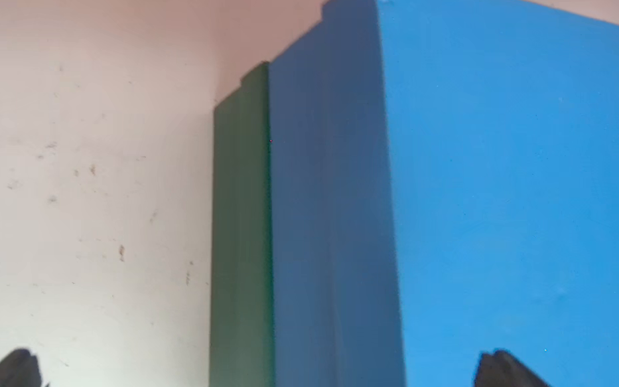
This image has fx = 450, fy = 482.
Point 201,281 nearer to the lens than point 543,340? No.
How far is point 195,119 from where the picture was taken? Around 0.372 m.
what depth is point 543,148 at Around 0.213 m.
i need the depth for point 455,18 Around 0.195 m.
the depth at point 504,182? Around 0.200 m.
What depth does the camera see point 428,275 at? Around 0.177 m.
